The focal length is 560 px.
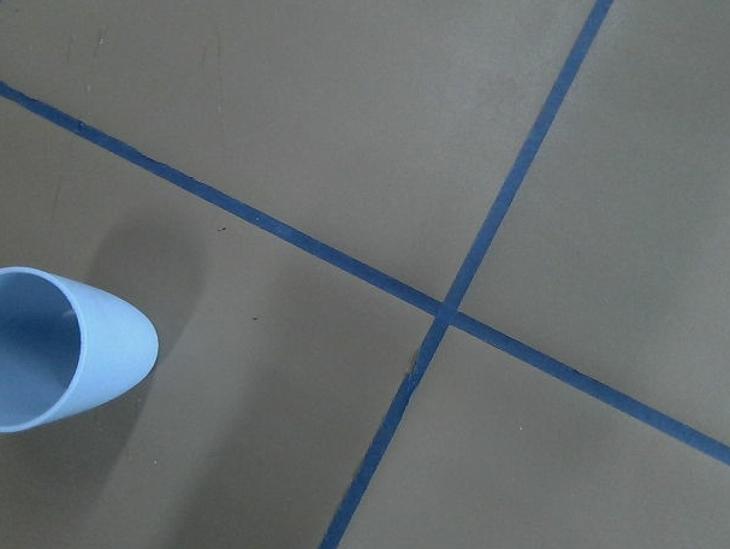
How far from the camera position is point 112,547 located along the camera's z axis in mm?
353

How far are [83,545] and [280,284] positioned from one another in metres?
0.208

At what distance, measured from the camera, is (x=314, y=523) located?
34.5 centimetres

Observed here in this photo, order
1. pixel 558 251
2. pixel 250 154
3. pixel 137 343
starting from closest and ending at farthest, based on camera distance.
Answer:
pixel 137 343, pixel 558 251, pixel 250 154

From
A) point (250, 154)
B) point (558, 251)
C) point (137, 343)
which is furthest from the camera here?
point (250, 154)

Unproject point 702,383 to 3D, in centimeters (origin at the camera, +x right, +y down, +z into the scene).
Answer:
(20.6, 6.6, 33.6)

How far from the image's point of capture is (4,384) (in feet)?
1.002

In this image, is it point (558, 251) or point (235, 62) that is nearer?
point (558, 251)

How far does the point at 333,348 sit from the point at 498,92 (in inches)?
7.95

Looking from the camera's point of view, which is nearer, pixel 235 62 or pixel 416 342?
pixel 416 342

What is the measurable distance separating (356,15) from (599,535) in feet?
1.214

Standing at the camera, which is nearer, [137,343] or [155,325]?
[137,343]

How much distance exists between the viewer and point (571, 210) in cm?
35.6

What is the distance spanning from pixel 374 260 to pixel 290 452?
0.133 meters

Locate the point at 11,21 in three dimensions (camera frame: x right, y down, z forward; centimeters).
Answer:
(-26.0, -18.6, 40.9)

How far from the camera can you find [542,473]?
33.7 cm

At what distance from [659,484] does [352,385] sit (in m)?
0.193

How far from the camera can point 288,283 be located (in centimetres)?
36.6

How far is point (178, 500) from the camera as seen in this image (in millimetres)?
354

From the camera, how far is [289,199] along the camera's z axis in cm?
37.3

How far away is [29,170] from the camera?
1.285 feet

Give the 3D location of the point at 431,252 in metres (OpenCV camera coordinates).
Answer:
(0.043, -0.014, 0.360)

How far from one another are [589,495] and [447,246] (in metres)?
0.174
